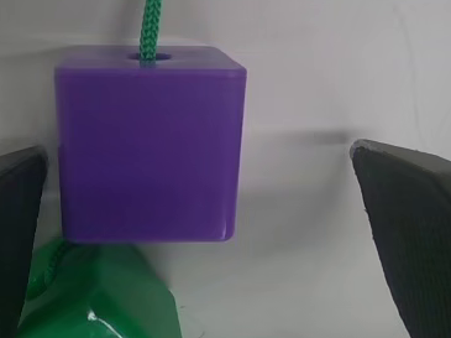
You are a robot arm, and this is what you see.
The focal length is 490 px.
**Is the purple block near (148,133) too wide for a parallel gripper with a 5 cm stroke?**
No

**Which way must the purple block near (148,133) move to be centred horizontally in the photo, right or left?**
Right

